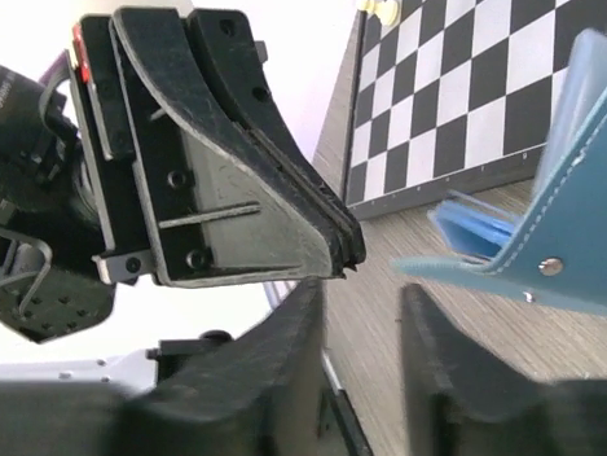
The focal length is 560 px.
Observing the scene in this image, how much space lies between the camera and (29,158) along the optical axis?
0.885 feet

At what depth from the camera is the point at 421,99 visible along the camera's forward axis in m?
0.389

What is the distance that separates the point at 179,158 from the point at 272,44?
49.9 centimetres

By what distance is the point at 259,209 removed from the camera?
181 mm

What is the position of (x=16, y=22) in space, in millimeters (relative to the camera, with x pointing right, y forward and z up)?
(-295, 615, 213)

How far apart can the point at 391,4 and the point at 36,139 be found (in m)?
0.302

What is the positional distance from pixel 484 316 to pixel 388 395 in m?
0.125

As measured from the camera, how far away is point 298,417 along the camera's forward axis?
0.085 m

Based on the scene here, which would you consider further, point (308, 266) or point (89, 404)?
point (308, 266)

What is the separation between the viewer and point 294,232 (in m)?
0.169

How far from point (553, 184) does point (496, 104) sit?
190mm

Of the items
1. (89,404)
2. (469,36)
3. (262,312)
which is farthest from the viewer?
(262,312)

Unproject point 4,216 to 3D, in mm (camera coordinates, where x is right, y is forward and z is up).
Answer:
(-147, 297, 6)

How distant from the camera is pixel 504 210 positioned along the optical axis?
315mm

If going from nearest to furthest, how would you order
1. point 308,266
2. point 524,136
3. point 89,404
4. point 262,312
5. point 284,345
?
point 89,404 → point 284,345 → point 308,266 → point 524,136 → point 262,312

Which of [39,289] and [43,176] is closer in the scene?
[43,176]

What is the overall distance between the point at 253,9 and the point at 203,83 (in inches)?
19.46

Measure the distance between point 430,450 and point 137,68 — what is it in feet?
0.560

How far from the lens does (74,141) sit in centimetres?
27.9

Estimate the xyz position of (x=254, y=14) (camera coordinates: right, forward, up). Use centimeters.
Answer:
(-5.5, 65.4, 24.5)

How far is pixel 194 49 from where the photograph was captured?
21.3 centimetres

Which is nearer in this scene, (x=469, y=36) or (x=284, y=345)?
(x=284, y=345)

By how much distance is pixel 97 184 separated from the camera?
216mm
